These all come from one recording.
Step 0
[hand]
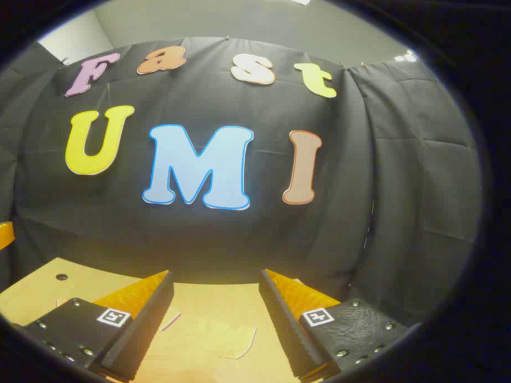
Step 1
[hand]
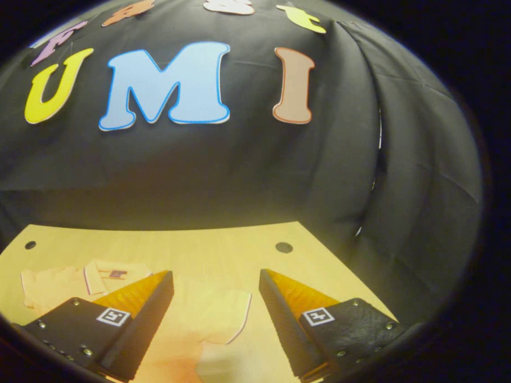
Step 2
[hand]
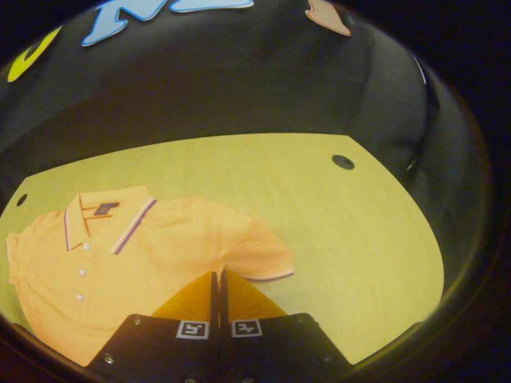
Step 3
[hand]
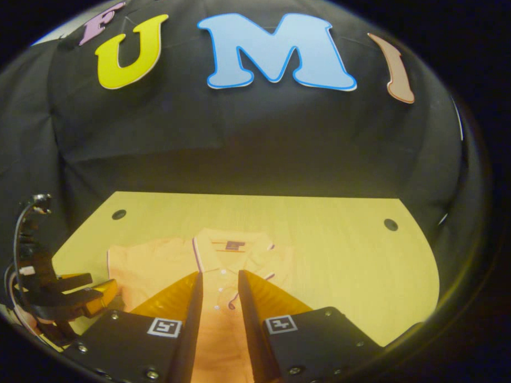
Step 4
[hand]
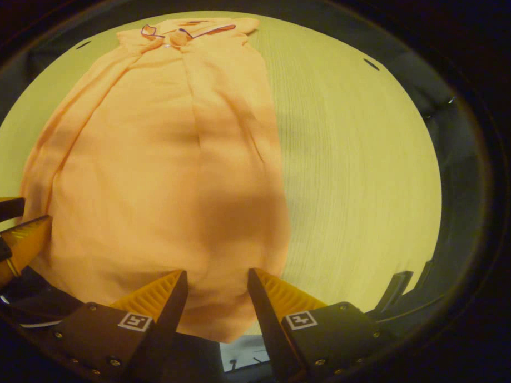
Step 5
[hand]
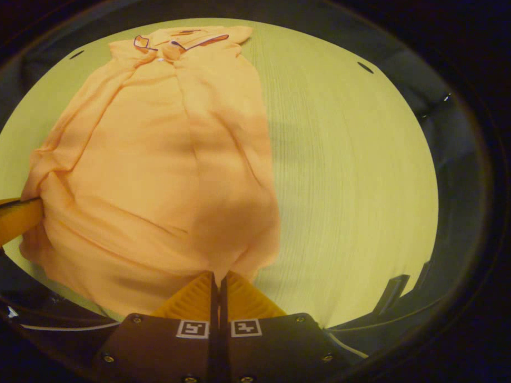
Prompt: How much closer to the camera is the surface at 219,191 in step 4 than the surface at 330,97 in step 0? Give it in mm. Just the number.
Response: 634

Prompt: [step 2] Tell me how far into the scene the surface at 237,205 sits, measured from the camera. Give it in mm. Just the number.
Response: 246

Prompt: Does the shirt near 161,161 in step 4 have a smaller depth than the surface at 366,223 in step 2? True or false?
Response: True

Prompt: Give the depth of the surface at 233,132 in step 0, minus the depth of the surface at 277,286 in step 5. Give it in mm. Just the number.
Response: 460

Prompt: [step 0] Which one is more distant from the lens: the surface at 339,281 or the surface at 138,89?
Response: surface at 339,281

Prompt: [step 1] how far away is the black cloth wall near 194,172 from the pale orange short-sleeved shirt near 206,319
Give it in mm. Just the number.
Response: 407

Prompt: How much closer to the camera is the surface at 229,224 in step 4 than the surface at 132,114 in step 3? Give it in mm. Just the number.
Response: 247

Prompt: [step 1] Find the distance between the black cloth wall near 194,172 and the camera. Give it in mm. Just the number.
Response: 466

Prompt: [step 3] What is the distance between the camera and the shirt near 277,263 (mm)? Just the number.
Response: 325

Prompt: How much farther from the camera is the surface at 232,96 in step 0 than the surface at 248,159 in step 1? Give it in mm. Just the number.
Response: 122

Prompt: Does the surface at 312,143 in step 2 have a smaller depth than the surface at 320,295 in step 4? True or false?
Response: False

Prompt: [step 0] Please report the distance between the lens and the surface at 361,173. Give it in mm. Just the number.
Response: 705

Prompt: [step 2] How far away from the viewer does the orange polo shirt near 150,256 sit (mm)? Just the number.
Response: 164

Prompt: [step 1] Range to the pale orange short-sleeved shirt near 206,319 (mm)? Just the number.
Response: 237

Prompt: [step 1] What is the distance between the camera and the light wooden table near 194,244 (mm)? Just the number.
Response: 463

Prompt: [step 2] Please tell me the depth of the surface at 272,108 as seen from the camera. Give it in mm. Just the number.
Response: 382

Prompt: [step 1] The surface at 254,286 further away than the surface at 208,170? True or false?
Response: False

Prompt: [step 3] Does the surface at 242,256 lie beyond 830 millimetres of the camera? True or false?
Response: False

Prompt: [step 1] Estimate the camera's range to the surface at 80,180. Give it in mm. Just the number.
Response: 322

